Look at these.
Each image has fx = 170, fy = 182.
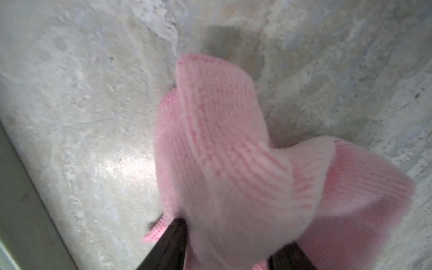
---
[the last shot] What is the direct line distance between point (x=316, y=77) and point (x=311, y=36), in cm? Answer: 1.8 cm
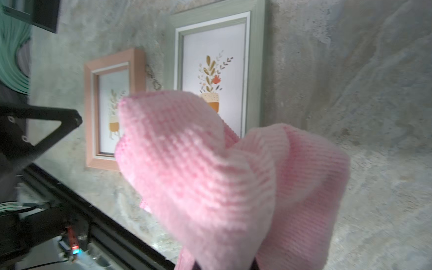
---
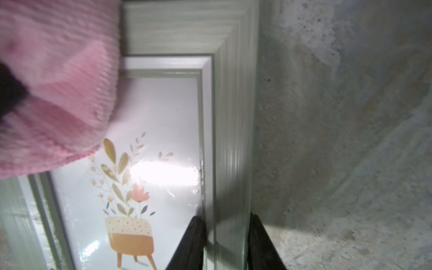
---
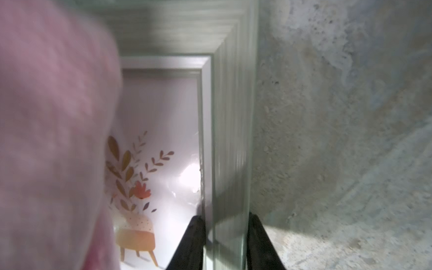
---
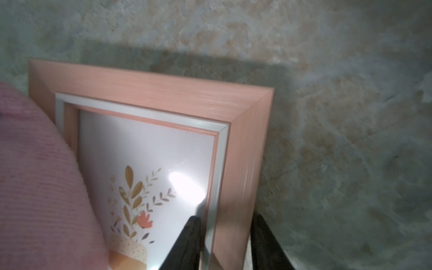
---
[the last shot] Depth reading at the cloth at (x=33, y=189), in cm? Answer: 7.8 cm
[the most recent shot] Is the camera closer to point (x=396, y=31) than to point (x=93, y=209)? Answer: yes
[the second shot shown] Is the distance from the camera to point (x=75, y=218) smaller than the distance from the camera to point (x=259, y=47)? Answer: no
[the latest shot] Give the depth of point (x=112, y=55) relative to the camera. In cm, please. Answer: 10.5 cm
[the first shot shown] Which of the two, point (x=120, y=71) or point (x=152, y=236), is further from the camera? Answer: point (x=152, y=236)
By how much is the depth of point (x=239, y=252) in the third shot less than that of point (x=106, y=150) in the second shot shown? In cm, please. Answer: 22.6 cm
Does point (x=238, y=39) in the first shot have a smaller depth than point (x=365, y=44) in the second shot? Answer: yes
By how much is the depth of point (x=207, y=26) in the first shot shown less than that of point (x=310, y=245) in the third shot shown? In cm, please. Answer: 2.7 cm
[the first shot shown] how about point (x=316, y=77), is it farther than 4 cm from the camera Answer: yes
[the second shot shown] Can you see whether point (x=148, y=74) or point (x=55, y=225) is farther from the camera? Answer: point (x=55, y=225)
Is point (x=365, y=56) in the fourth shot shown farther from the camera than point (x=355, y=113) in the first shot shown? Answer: no
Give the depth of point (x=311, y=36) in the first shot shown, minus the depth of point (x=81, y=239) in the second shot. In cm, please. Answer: -28.5 cm
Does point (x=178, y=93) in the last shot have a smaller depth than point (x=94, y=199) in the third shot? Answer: yes
